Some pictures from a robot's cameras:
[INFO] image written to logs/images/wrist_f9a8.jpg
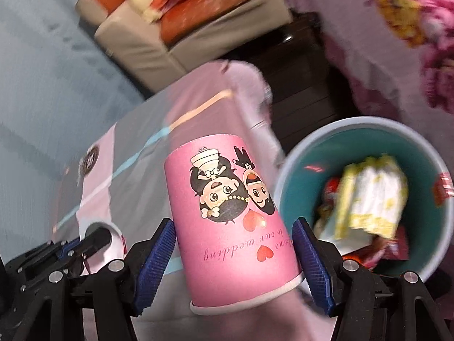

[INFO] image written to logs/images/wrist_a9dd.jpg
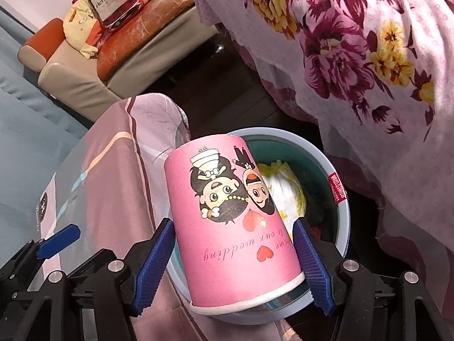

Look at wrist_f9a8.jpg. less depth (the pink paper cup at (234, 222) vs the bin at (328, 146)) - The pink paper cup
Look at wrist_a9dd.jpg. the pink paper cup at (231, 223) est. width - 2.1 inches
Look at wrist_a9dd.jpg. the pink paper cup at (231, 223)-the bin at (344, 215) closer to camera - The pink paper cup
